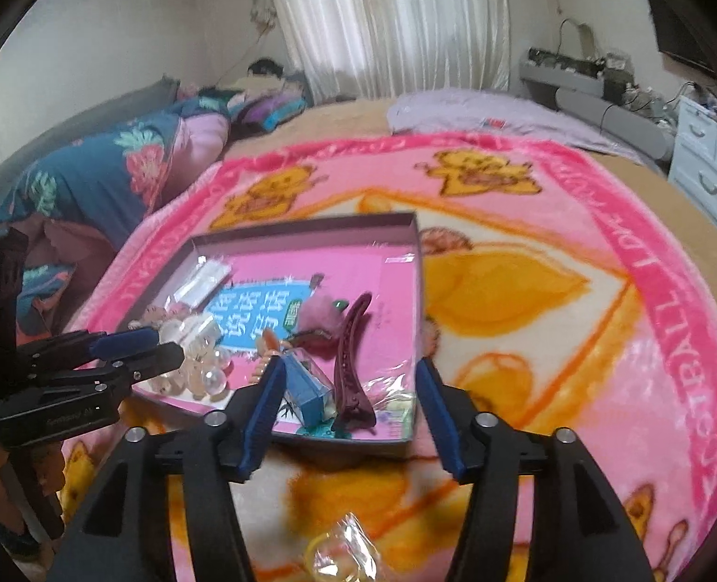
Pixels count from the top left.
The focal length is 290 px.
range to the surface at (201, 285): 28.5cm
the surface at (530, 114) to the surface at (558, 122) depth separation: 9.8cm
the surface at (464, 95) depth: 110.4cm
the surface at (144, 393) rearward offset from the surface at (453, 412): 12.4cm
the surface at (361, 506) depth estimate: 13.1cm
